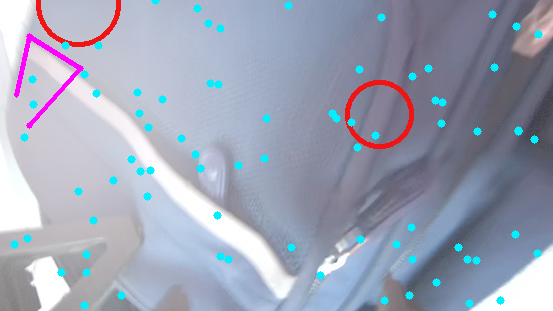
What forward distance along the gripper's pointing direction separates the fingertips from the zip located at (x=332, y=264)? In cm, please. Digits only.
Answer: 2.1
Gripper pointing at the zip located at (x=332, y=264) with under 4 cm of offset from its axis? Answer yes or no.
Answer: yes
